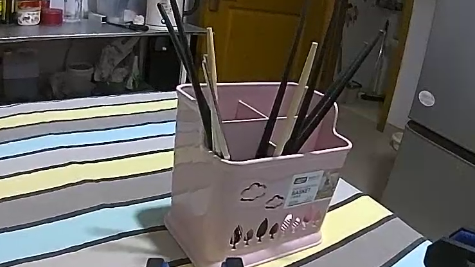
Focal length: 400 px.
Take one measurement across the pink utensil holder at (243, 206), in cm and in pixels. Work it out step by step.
Physical span ~ 18.0 cm
Edge pixels: (250, 266), (266, 83)
Span in pixels = sqrt((266 - 250)**2 + (266 - 83)**2) = 184 px
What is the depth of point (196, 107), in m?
0.319
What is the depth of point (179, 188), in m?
0.358
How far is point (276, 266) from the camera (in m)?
0.352
